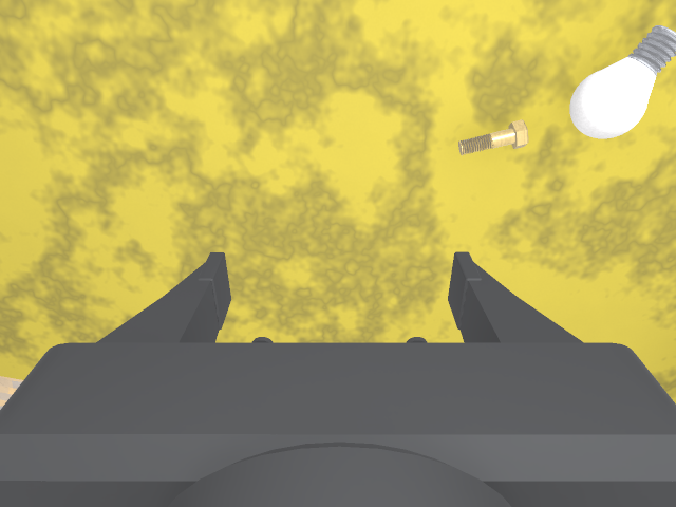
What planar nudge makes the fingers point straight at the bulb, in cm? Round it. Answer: right by 9 and up by 6
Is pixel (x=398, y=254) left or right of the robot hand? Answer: right
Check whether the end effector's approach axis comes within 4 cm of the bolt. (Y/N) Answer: N
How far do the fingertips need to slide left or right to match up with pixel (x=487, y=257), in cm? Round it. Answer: right by 7
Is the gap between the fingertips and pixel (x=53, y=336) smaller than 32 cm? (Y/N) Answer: Y
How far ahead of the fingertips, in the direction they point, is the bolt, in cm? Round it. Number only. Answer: 4
